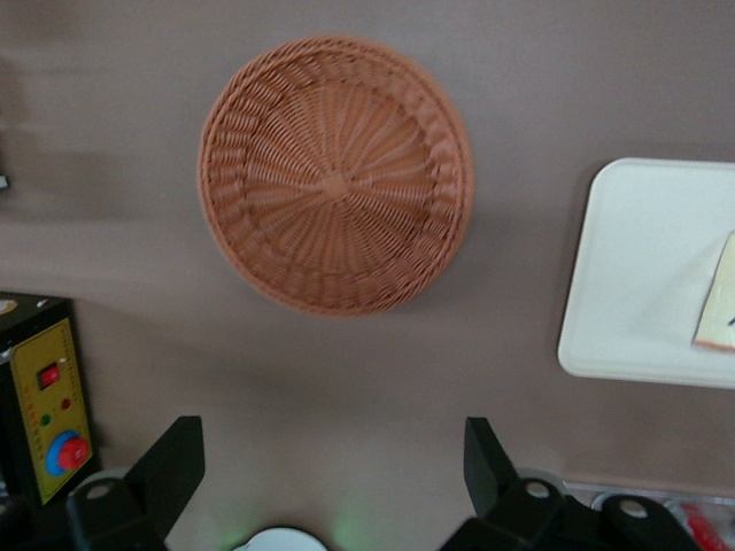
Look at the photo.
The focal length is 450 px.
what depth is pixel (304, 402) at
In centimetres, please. 61.7 cm.
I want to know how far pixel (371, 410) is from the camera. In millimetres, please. 611 mm.
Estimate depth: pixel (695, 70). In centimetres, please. 44.9 cm.
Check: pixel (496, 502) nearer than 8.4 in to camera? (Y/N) Y.
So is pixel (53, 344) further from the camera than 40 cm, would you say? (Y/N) Y.
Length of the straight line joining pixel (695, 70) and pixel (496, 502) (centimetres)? 52.7 cm.
